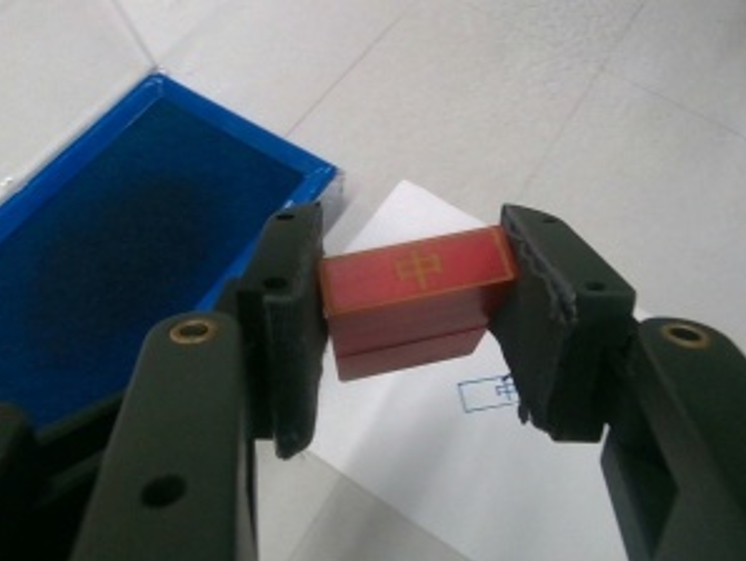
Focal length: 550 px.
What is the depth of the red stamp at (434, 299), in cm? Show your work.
Real size ≈ 3.5 cm
Endpoints: (325, 321), (512, 284)
Apparent size = sqrt((512 - 325)^2 + (321 - 284)^2) = 191 px
Distance from the camera = focal length * real size / apparent size = 550 * 3.5 / 191 = 10.1 cm
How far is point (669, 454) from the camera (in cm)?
6.5
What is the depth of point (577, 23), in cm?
26.0
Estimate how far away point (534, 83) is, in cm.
24.0
